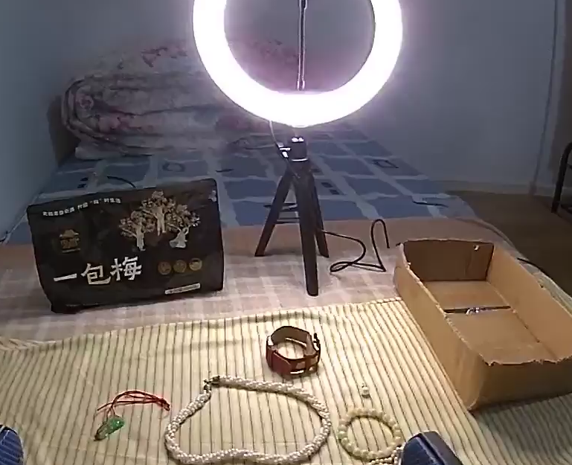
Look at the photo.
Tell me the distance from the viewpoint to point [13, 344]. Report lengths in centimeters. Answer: 45.7cm
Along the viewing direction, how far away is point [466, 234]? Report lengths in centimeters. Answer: 83.4cm
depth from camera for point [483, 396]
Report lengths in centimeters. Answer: 40.1cm
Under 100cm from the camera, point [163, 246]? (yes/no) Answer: Yes
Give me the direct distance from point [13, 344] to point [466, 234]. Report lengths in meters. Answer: 0.776m
